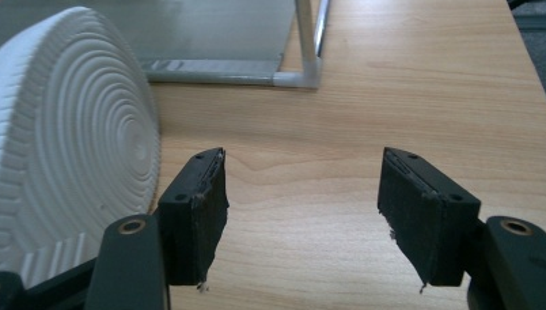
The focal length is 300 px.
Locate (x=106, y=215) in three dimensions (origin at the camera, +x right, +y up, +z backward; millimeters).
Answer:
(-82, -30, -146)

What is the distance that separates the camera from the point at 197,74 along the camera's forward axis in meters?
0.253

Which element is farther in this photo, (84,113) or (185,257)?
(84,113)

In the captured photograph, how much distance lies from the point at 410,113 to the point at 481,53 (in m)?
0.084

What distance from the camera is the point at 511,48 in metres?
0.223

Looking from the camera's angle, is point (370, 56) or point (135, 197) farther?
point (370, 56)

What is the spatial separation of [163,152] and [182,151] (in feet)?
0.048

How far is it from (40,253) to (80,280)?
0.064m

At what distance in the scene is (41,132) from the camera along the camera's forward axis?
11.7 cm

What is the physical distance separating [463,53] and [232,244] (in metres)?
0.224

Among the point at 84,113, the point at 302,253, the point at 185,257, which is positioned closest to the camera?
the point at 185,257

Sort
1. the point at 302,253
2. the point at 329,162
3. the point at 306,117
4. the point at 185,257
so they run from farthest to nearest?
the point at 306,117, the point at 329,162, the point at 302,253, the point at 185,257

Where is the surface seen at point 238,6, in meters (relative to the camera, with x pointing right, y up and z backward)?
(-0.036, 0.157, -0.310)

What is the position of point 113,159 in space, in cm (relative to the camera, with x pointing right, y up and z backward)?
(-8.5, -0.3, -15.8)

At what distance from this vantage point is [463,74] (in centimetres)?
21.6

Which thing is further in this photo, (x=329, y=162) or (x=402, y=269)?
(x=329, y=162)

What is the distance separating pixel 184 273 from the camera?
0.073 metres

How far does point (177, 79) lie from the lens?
25.8 centimetres

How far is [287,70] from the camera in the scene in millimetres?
246

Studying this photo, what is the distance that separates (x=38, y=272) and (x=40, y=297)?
63mm

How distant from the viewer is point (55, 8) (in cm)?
37.2

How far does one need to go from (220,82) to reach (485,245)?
221mm

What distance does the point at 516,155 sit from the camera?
0.176 m
